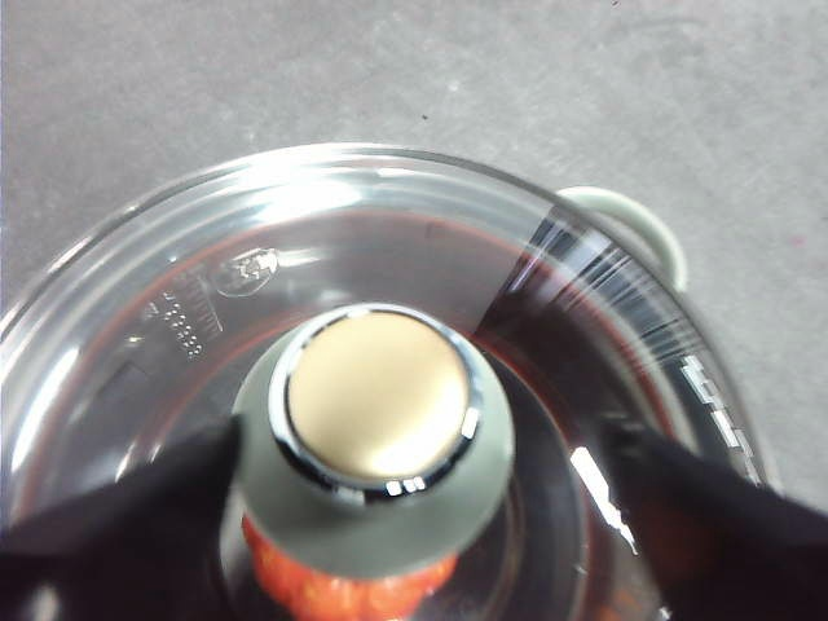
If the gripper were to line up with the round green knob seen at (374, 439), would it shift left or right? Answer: Left, that's it.
